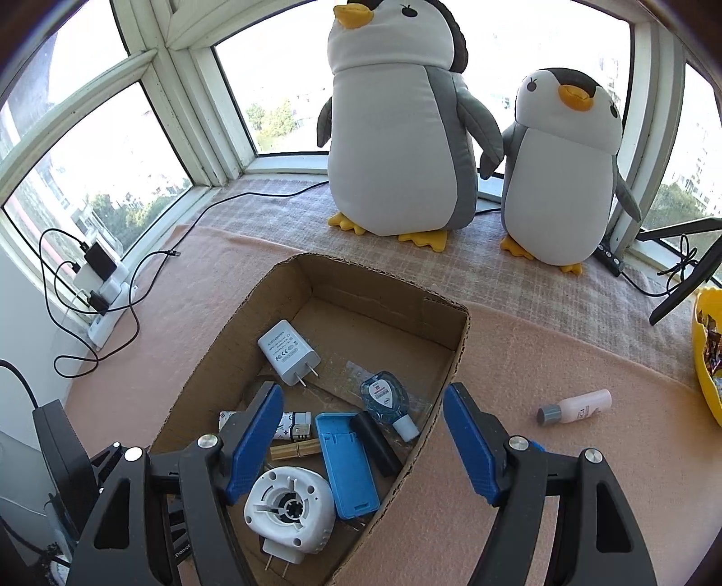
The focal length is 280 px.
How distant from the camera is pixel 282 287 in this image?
0.811ft

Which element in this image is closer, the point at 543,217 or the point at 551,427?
the point at 551,427

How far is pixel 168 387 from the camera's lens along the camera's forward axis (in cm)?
26.0

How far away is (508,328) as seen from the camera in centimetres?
23.1

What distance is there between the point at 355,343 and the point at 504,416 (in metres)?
0.142

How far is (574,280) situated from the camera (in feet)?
0.806

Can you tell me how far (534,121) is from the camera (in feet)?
0.538

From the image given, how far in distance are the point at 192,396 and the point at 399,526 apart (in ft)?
0.626

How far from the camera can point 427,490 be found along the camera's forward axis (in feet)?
0.569

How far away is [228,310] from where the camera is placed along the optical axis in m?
0.304

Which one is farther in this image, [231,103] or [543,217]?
[231,103]

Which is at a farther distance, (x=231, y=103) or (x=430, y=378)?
(x=231, y=103)

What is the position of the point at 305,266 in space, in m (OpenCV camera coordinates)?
(-0.052, -0.042, 0.249)

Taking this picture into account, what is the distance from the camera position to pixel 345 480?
0.163 m

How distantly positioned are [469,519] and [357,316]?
0.203m

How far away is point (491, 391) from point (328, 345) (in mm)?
147

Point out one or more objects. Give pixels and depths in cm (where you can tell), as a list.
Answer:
- cardboard box (456,343)
- blue case (345,464): 17.1 cm
- black stand (690,282)
- hand sanitizer bottle (386,397): 19.4 cm
- small white bottle (576,406): 16.3 cm
- white charger plug (287,352): 22.2 cm

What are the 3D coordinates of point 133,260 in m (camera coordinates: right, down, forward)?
(-0.446, -0.103, 0.402)
